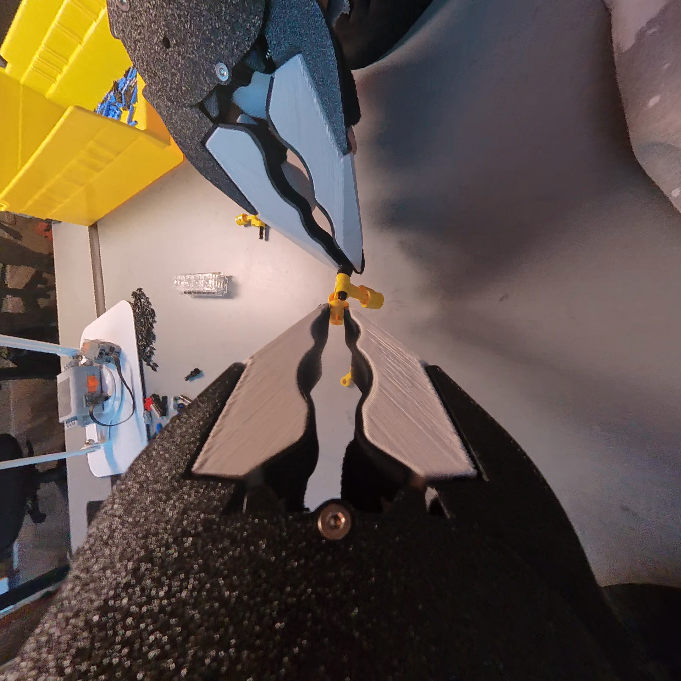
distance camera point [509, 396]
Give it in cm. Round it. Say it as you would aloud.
seventeen centimetres

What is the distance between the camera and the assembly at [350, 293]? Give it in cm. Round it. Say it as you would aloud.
fifteen centimetres

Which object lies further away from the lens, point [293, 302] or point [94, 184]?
point [94, 184]

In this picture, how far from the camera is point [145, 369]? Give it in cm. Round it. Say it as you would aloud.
thirty-seven centimetres

